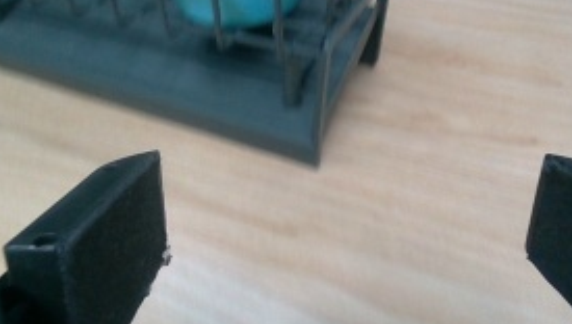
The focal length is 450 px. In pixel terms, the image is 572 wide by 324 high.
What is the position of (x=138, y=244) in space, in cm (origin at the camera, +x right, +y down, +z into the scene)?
(-2.6, 1.5, 8.1)

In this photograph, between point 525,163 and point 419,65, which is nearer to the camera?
point 525,163

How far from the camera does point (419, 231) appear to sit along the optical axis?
175 millimetres

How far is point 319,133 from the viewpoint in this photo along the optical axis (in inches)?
7.49

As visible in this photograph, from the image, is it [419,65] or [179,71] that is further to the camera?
[419,65]

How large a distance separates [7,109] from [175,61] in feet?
0.30

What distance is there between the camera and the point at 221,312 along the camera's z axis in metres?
0.15

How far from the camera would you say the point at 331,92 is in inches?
7.89

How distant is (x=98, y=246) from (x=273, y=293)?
0.322 feet

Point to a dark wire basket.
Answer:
[175,65]

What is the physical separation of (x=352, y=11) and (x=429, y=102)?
0.257 feet

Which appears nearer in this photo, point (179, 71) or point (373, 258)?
point (373, 258)

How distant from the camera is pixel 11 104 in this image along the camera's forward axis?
0.24m

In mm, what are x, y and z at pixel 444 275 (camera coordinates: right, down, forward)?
(57, 41, 161)

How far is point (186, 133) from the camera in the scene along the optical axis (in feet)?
0.72

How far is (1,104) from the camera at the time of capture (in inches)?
9.40

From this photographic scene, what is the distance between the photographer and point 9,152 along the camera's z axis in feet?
0.70

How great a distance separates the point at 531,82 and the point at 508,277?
0.14 meters
